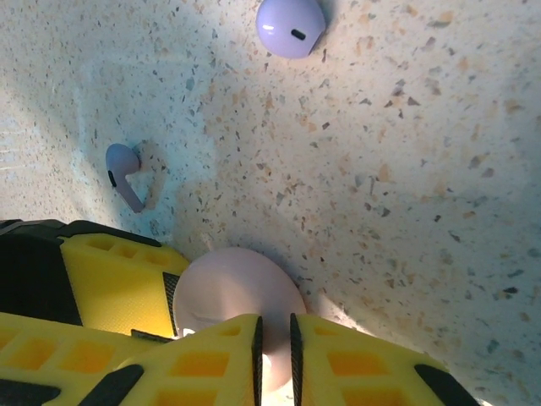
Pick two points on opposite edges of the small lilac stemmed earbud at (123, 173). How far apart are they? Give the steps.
Real size ≈ 2.7 cm
Opposite edges: (121, 144), (126, 203)
Apparent size = √((126 - 121)² + (203 - 144)²) = 59 px
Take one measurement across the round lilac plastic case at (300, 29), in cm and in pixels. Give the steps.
Real size ≈ 1.7 cm
Opposite edges: (256, 29), (325, 29)
Apparent size = 325 - 256 = 69 px
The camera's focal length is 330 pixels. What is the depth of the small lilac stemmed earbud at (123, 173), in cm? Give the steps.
Distance = focal length × real size / apparent size = 330 × 2.7 / 59 = 15.1 cm
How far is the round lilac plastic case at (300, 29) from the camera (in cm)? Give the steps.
Distance = focal length × real size / apparent size = 330 × 1.7 / 69 = 8.1 cm
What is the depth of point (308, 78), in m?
0.088
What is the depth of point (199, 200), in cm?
13.1
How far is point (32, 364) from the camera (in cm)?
7.7
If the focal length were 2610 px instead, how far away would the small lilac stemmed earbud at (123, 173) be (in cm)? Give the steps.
Distance = focal length × real size / apparent size = 2610 × 2.7 / 59 = 119.4 cm
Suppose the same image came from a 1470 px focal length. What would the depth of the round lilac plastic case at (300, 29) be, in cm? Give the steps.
Distance = focal length × real size / apparent size = 1470 × 1.7 / 69 = 36.2 cm
